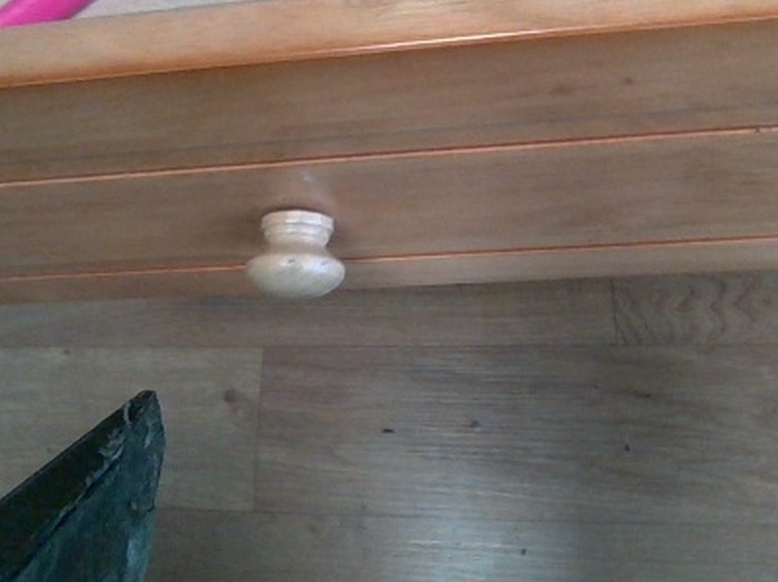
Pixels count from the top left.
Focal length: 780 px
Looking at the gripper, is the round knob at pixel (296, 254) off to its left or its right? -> left
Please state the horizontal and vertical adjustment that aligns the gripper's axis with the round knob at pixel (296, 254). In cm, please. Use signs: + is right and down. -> [-3.5, 2.9]
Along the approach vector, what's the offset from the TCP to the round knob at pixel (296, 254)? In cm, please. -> 8.7
